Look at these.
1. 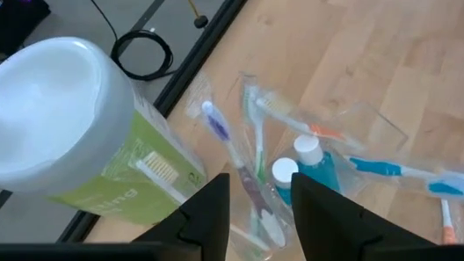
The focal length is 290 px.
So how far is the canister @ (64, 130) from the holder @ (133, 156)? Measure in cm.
5
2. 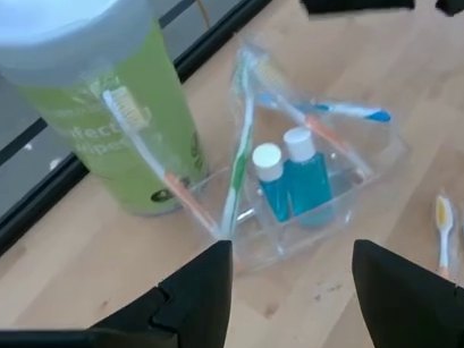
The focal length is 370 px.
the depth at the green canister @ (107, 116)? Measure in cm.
25
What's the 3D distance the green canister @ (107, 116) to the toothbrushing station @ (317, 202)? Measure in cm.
18
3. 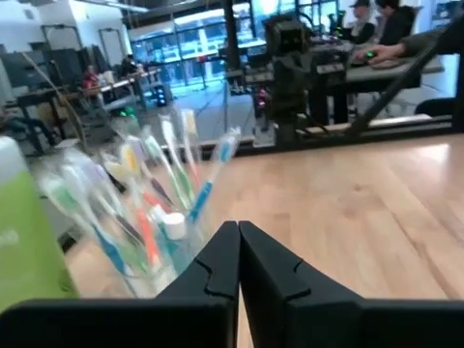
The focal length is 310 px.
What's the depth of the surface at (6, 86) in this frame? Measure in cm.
399
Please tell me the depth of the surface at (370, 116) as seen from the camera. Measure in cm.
71
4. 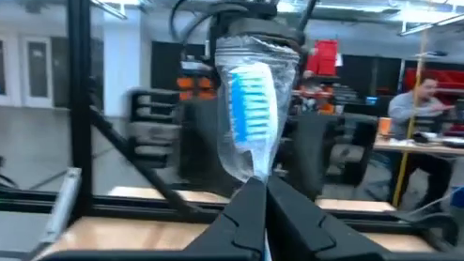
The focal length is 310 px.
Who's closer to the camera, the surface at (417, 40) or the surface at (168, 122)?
surface at (168, 122)
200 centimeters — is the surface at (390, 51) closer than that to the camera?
no
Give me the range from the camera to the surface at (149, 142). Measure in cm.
22
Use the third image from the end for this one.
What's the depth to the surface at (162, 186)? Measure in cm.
33
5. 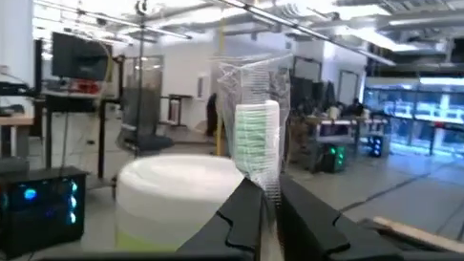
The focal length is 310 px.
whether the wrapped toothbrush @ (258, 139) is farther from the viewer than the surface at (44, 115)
no
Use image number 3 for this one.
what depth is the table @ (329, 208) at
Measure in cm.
49
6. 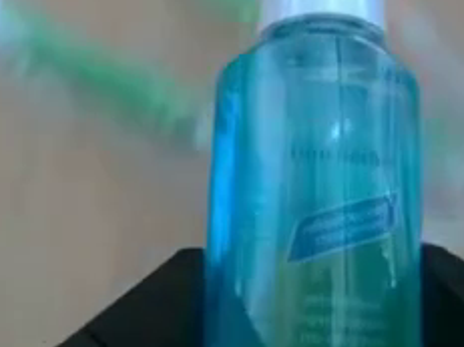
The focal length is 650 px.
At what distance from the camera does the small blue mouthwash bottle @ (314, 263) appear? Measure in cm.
9
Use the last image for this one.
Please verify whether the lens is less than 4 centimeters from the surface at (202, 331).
no
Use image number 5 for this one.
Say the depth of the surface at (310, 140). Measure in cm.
483
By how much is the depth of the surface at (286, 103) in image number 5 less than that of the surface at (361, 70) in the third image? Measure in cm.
113
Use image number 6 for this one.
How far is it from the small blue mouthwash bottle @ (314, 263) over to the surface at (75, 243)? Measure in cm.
8
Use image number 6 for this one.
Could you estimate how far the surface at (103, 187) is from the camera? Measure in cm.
16
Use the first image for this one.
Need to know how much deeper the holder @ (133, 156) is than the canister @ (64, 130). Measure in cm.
4
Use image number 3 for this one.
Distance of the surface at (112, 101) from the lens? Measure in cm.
493
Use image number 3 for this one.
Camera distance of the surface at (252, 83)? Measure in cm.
57
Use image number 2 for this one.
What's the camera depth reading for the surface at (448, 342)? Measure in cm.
6
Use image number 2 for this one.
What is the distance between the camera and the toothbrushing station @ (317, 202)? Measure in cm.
31
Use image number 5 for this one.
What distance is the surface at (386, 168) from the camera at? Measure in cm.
499
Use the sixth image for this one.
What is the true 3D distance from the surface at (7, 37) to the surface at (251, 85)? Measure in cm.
10
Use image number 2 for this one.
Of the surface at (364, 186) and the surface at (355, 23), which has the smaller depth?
surface at (364, 186)
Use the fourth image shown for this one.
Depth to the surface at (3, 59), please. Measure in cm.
455
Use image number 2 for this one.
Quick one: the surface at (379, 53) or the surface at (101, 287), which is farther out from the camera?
surface at (379, 53)
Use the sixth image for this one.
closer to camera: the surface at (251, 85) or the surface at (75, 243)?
surface at (251, 85)
